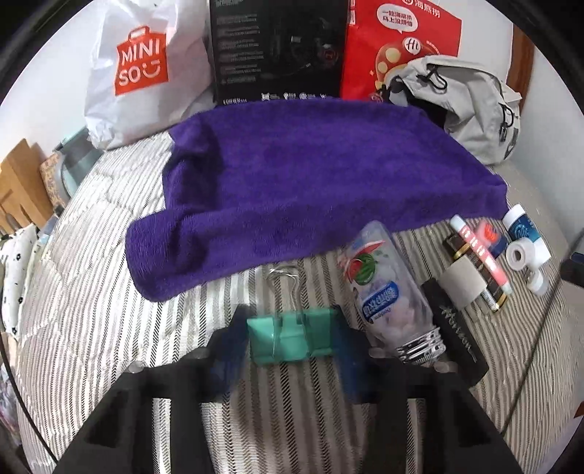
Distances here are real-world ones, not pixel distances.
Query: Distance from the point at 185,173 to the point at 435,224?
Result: 8.4 inches
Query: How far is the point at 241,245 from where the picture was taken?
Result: 5.2 inches
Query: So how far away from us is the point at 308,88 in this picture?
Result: 11.8 inches
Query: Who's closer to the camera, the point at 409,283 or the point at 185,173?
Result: The point at 409,283
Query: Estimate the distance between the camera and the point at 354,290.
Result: 4.7 inches
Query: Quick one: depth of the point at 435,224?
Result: 6.6 inches
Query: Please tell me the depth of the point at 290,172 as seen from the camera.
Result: 7.7 inches
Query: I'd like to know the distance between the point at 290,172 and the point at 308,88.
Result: 9.0 inches
